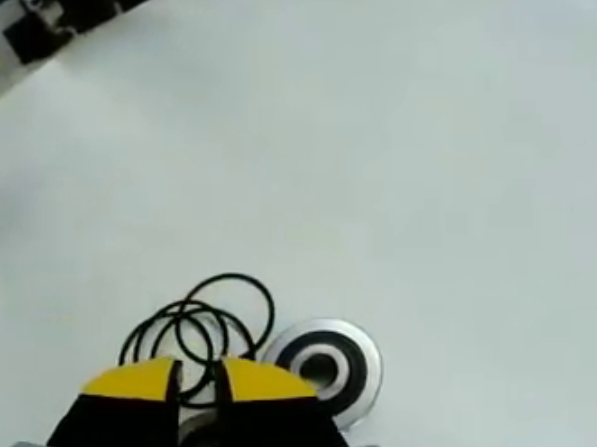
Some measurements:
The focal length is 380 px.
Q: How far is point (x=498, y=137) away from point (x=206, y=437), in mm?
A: 206 mm or so.
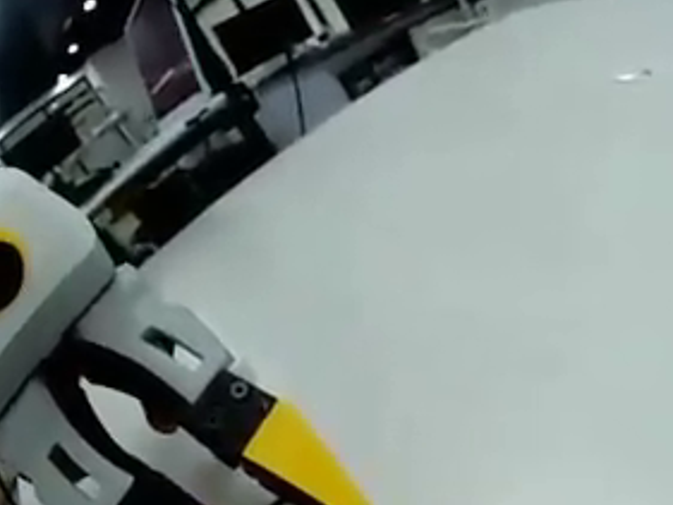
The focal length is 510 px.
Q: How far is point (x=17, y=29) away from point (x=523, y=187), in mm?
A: 4788 mm or so.
